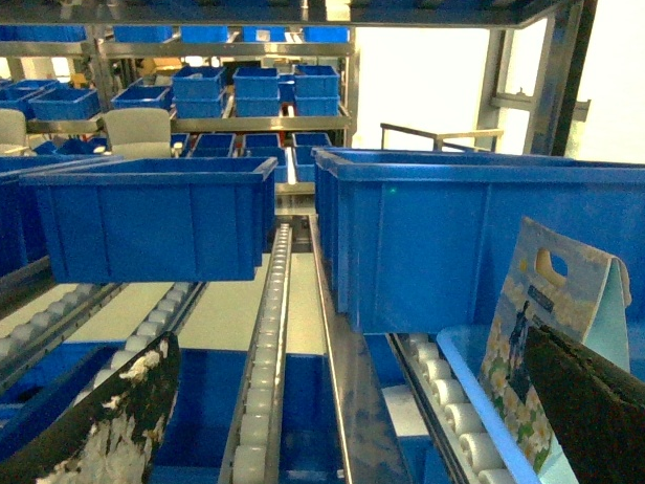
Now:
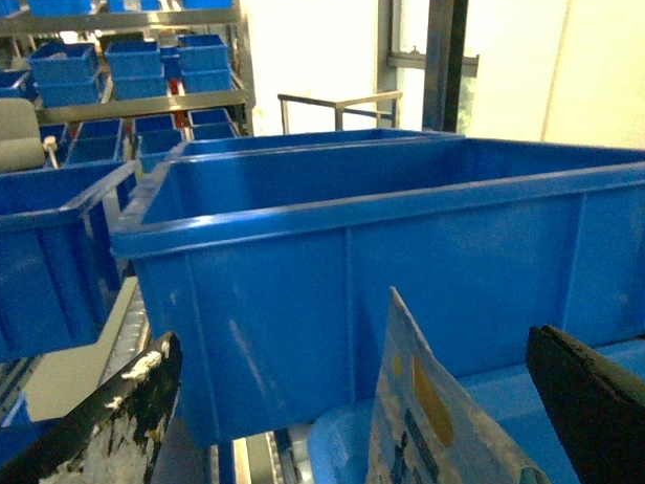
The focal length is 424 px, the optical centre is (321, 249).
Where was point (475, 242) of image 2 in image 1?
[581, 212]
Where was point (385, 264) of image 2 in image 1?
[511, 217]
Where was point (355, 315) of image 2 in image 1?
[483, 252]
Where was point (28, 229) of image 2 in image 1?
[228, 185]
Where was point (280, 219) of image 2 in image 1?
[447, 170]
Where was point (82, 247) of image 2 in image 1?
[256, 205]
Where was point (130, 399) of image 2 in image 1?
on the gripper
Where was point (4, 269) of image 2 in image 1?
[206, 212]
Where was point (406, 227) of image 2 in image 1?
[530, 192]
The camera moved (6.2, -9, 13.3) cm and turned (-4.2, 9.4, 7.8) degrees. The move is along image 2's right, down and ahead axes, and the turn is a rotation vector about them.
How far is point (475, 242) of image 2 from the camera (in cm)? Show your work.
Match in image 1: (581, 212)
Lens distortion: small
Without the rotation = (581, 212) rotated by (4.2, -9.4, -7.8) degrees = (487, 156)
Parallax in y = 156 - 242 = -86 px
Pixels from centre = 156 - 249 = -93 px
Depth = (focal length × move down - pixels from centre × move ahead) / parallax = (424 × (-9) - (-93) × 13.3) / (-86) = (-3816 - (-1236.9)) / (-86) = -2579.1 / (-86) = 30.0 cm
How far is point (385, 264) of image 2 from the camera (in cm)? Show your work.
Match in image 1: (511, 217)
Lens distortion: small
Without the rotation = (511, 217) rotated by (4.2, -9.4, -7.8) degrees = (426, 168)
Parallax in y = 168 - 264 = -96 px
Pixels from centre = 168 - 249 = -81 px
Depth = (focal length × move down - pixels from centre × move ahead) / parallax = (424 × (-9) - (-81) × 13.3) / (-96) = (-3816 - (-1077.3)) / (-96) = -2738.7 / (-96) = 28.5 cm
